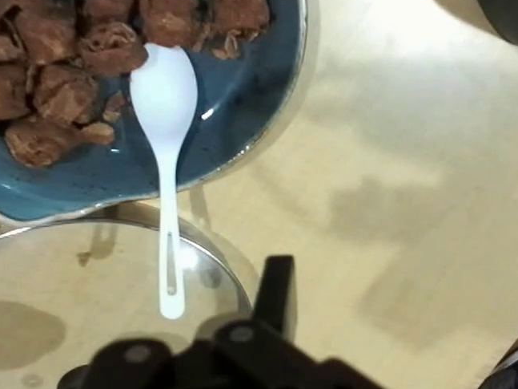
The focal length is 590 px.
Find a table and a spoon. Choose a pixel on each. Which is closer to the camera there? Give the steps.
Table: pixel (463, 299), depth ≈ 50.9 cm
Spoon: pixel (168, 115), depth ≈ 31.2 cm
Depths: 31.2 < 50.9
Closer to the camera: spoon
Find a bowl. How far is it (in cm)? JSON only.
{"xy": [231, 123], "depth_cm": 33.0}
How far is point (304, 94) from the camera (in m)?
0.358
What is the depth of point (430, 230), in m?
0.453
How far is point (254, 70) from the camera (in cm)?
32.5
